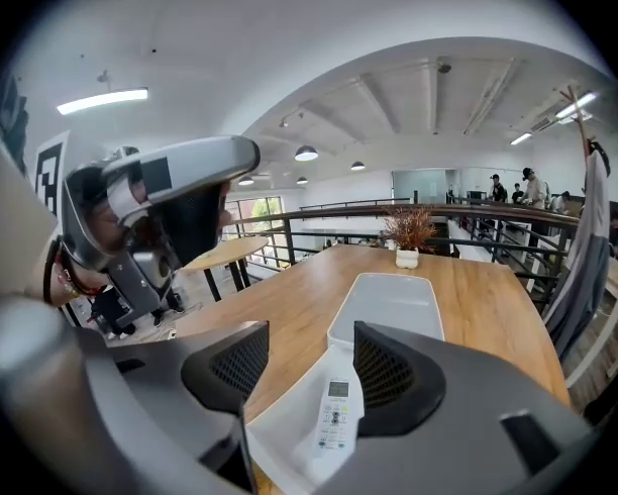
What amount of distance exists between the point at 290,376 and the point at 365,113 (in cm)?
519.9

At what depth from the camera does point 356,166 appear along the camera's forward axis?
16.268ft

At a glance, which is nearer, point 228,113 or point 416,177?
point 228,113

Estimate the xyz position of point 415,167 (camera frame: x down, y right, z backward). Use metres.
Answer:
(-2.948, 3.906, -4.555)

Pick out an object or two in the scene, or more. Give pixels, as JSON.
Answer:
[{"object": "white remote control", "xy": [334, 417]}, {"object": "container", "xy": [388, 302]}]

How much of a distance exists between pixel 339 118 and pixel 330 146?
1697 mm

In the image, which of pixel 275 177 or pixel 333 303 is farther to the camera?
pixel 275 177

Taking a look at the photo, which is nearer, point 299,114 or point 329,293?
point 329,293

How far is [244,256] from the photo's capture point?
1153 millimetres

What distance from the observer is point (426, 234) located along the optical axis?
1.646 feet

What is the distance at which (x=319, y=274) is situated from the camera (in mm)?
667

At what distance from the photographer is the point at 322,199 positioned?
7398mm

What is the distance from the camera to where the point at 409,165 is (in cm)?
463.5

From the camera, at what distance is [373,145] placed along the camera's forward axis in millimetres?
5000

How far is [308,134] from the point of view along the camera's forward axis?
4.106 meters

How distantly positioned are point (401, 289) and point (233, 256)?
45.36 inches

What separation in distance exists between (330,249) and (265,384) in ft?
2.739

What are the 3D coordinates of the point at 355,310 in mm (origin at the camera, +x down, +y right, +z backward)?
(171, 127, -387)
